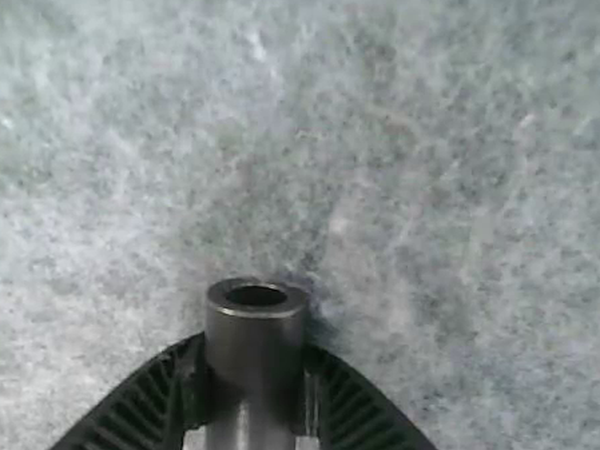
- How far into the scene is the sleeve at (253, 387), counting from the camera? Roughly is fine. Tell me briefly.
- From the lens, the sleeve at (253, 387) is about 11 centimetres away.
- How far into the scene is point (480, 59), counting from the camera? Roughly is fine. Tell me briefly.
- From the lens, point (480, 59) is about 11 centimetres away.
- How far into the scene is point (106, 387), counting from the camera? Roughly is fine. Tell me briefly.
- From the lens, point (106, 387) is about 13 centimetres away.
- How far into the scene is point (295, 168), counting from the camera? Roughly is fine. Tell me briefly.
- From the lens, point (295, 168) is about 11 centimetres away.
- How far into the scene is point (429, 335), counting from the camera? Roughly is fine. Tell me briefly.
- From the lens, point (429, 335) is about 12 centimetres away.
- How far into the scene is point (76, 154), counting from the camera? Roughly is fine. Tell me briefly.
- From the lens, point (76, 154) is about 11 centimetres away.
